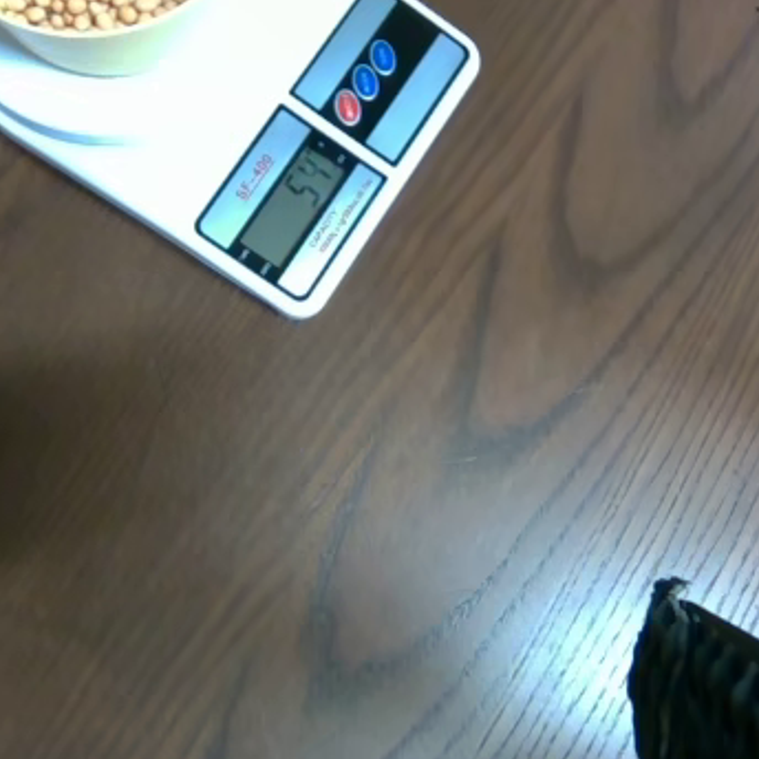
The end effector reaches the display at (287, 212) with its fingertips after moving 0.7 cm left, 0.6 cm up and 23.1 cm forward.
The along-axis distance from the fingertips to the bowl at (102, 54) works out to 20.7 cm.
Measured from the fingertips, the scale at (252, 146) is 24.7 cm away.
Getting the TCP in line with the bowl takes 7.1 cm left and 6.7 cm up.
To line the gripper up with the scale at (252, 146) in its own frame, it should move 2.2 cm left and 3.1 cm up.
